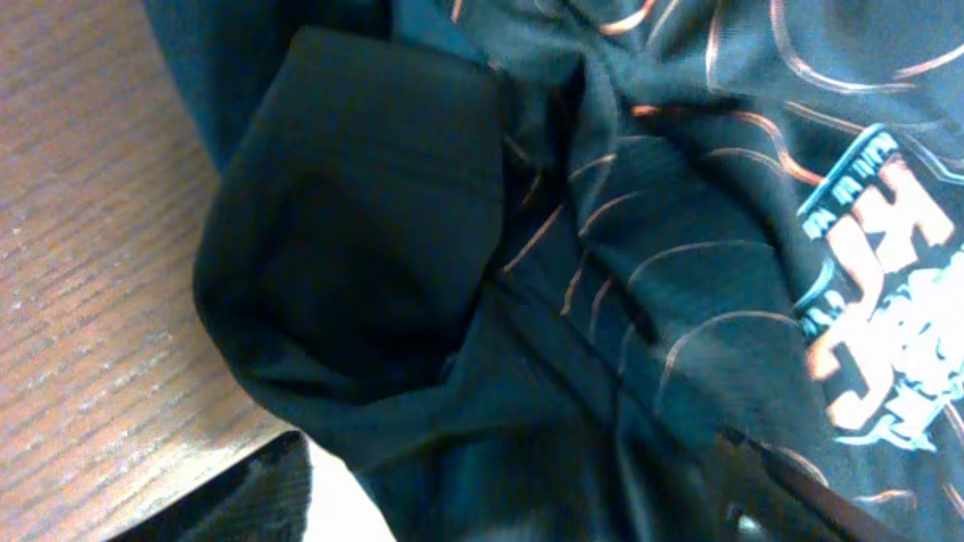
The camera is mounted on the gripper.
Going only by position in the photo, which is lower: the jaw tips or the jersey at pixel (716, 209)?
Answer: the jaw tips
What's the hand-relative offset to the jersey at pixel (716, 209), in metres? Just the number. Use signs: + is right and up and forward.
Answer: 0.044, 0.041, 0.033
